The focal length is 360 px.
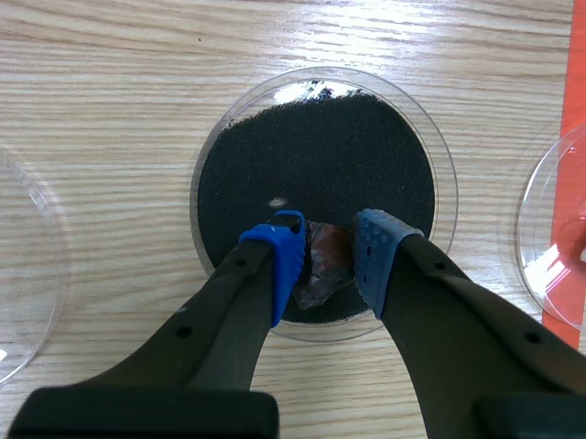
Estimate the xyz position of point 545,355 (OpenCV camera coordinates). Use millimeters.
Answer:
(49, 25, 70)

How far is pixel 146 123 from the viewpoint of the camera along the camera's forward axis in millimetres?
120

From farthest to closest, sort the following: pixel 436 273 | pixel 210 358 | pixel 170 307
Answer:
pixel 170 307, pixel 436 273, pixel 210 358

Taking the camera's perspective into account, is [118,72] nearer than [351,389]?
Yes

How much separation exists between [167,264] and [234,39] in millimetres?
81

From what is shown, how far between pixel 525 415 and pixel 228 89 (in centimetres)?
11.8

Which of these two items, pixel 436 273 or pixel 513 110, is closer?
pixel 436 273

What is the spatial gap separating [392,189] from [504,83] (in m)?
0.064

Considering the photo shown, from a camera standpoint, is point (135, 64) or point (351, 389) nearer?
point (135, 64)

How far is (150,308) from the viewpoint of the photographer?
127 mm

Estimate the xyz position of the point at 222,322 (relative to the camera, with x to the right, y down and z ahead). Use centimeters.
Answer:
(-1.7, 2.2, 8.2)

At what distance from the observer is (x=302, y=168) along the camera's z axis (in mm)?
129

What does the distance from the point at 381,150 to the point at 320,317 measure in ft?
0.220

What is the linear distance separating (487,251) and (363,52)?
0.094 m

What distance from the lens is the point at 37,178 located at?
116mm

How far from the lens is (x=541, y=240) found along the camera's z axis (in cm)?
15.2

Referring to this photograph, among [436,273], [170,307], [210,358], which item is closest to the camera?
[210,358]

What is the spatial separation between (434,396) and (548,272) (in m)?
0.094

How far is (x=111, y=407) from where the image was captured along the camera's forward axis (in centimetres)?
5.2

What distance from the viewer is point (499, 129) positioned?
0.143m

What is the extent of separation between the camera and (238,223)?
127mm

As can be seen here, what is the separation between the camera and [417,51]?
0.134 meters

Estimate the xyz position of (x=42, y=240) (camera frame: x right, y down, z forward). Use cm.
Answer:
(-8.4, 0.5, 11.8)
